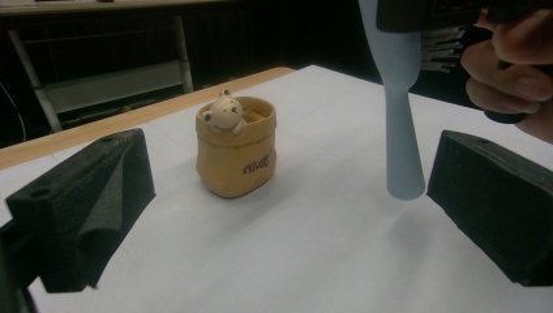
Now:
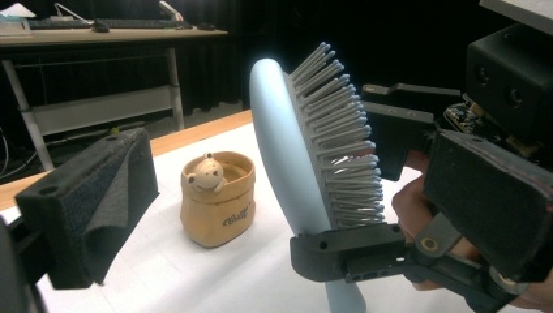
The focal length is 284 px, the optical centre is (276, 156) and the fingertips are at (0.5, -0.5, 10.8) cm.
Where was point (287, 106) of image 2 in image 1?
out of view
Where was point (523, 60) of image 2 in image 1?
out of view
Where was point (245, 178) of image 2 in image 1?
[267, 119]
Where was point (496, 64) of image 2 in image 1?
out of view
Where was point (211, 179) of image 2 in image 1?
[230, 117]
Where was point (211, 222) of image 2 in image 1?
[231, 168]
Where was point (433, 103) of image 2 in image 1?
out of view
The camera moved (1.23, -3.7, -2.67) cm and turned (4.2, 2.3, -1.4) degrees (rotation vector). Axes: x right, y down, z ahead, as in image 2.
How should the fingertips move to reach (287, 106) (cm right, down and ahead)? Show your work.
Same point in image 1: out of view, so can't triangulate
Depth ≈ 9.6 cm
Right of the camera = (x - centre x) · depth / focal length = (287 - 276) · 9.6 / 284 = 0.4 cm
Down from the camera = (y - centre y) · depth / focal length = (106 - 156) · 9.6 / 284 = -1.7 cm
Offset = (right, down, depth) - fingertips = (0.4, -1.7, 9.6) - (0.5, -0.5, 10.8) = (-0.1, -1.2, -1.2) cm
Between the fingers? maybe
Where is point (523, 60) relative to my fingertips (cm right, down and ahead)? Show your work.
Same point in image 1: out of view, so can't triangulate
Depth ≈ 9.8 cm
Right of the camera = (x - centre x) · depth / focal length = (523 - 276) · 9.8 / 284 = 8.5 cm
Down from the camera = (y - centre y) · depth / focal length = (60 - 156) · 9.8 / 284 = -3.3 cm
Offset = (right, down, depth) - fingertips = (8.5, -3.3, 9.8) - (0.5, -0.5, 10.8) = (8.0, -2.8, -1.0) cm
Between the fingers? no
